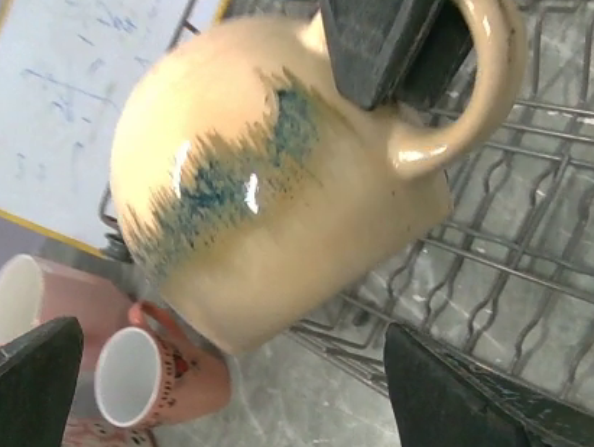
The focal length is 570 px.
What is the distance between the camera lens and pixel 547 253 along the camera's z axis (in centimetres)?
33.4

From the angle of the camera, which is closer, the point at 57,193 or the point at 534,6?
the point at 534,6

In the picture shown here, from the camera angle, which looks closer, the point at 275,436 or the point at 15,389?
the point at 15,389

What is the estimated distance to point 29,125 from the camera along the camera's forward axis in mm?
531

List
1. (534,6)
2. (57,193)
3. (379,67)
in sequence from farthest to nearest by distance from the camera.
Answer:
1. (57,193)
2. (534,6)
3. (379,67)

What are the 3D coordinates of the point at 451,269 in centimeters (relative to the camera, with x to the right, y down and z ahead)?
(9.7, 3.0, 36.7)

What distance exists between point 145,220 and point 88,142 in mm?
411

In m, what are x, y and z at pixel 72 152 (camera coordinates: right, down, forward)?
(-0.214, -0.068, 0.527)

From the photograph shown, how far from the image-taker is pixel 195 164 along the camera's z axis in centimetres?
14.5

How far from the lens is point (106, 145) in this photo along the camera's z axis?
1.728ft

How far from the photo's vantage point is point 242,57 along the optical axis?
0.493 feet

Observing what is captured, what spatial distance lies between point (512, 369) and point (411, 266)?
0.090 metres

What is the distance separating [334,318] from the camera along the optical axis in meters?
0.404

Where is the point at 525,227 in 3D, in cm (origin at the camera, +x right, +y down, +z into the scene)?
(13.4, 0.3, 35.1)

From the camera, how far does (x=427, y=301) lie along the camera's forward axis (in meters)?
0.367

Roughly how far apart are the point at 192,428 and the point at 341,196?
362 millimetres

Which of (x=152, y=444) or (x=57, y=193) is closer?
(x=152, y=444)

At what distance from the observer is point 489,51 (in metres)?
0.133

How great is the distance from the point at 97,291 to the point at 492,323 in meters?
0.319

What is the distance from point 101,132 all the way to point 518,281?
38.3 cm

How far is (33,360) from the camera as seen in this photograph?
0.111 meters

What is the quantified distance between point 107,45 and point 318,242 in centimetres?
47.0

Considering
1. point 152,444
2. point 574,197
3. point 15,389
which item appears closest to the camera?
point 15,389
